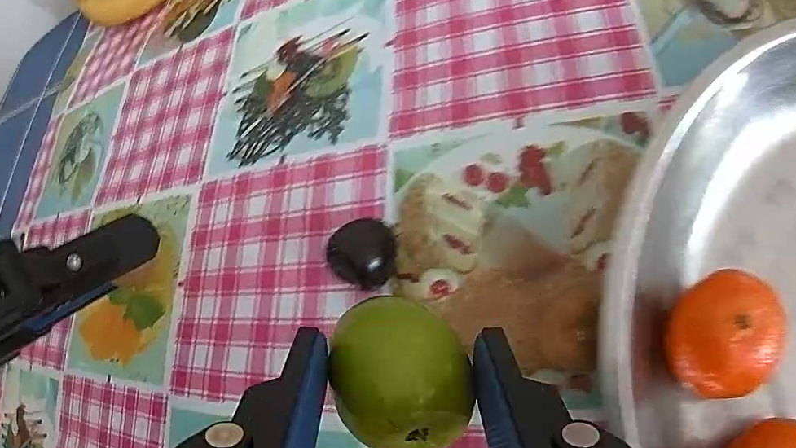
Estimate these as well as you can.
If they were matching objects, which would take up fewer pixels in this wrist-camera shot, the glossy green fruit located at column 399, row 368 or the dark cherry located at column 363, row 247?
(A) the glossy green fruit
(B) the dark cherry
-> B
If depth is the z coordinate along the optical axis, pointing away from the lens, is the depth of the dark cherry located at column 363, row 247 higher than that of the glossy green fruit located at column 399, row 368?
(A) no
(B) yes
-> B
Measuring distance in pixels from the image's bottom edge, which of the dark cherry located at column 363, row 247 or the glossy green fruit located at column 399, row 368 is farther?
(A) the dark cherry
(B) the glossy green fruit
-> A
